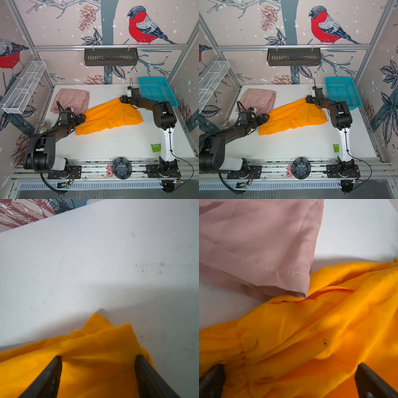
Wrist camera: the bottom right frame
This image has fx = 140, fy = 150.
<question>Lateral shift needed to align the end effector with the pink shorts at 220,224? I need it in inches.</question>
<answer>Left by 2.1 inches</answer>
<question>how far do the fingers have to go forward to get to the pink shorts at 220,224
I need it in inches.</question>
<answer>About 2.5 inches</answer>
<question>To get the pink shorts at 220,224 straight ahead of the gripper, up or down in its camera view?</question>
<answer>Up</answer>
